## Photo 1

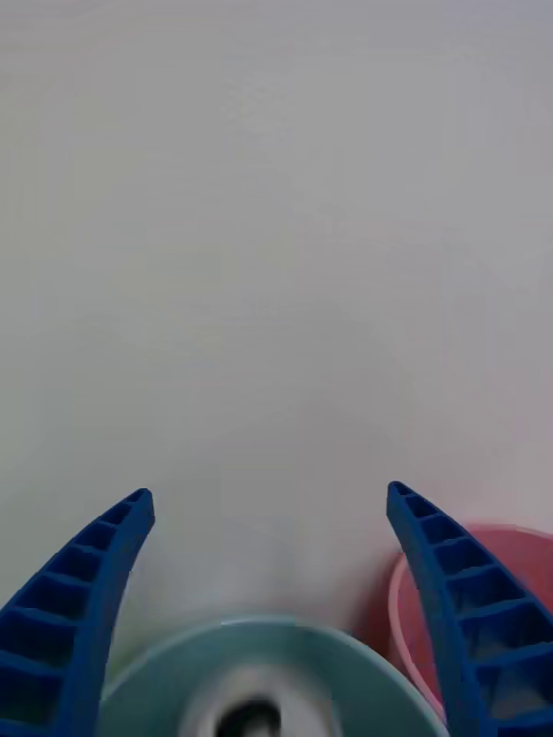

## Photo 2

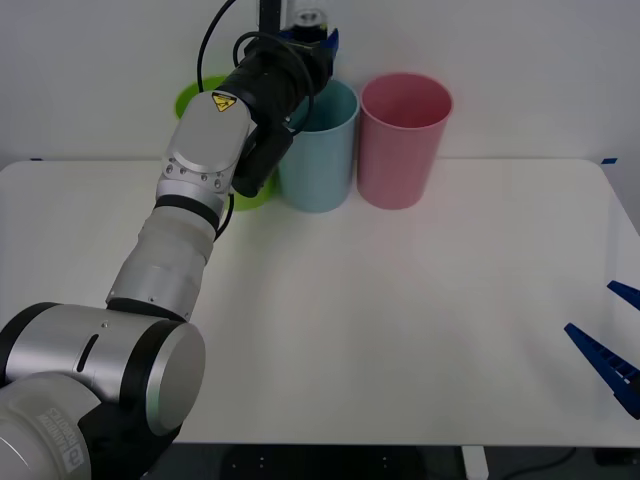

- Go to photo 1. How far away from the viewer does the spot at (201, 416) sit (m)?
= 0.208
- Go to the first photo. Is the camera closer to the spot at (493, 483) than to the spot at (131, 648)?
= No
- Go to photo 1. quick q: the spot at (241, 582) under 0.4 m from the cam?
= Yes
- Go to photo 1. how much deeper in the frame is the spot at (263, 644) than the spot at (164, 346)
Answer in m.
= 0.050
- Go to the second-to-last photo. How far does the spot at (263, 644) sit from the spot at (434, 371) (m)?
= 0.175
